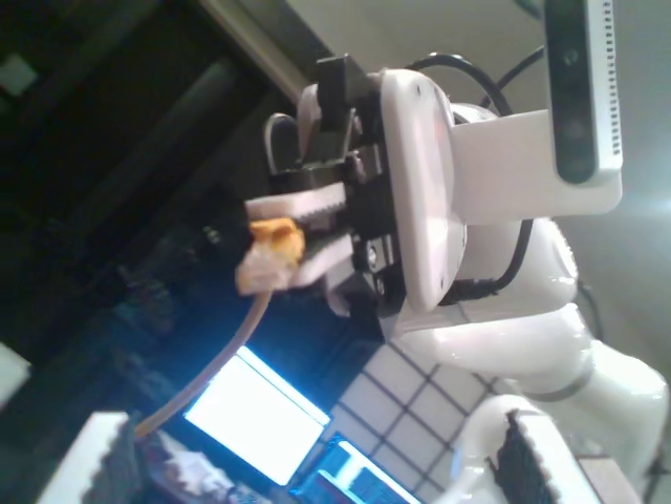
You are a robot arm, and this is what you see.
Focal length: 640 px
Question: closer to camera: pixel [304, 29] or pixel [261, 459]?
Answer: Pixel [261, 459].

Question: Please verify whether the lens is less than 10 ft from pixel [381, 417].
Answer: Yes.

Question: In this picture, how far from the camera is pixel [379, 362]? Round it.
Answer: 9 ft.

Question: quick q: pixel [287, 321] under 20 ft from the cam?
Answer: Yes.

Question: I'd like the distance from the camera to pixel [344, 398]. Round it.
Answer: 8 ft.

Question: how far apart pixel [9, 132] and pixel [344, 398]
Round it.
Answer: 6 ft.

